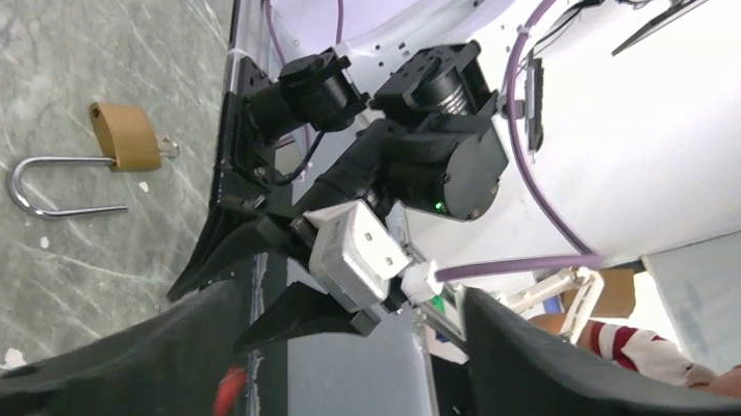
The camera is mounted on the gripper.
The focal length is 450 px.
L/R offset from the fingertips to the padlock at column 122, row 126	201 mm to the left.
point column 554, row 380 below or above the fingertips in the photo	Below.
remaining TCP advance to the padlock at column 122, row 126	226 mm.
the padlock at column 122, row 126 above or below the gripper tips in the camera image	Above.
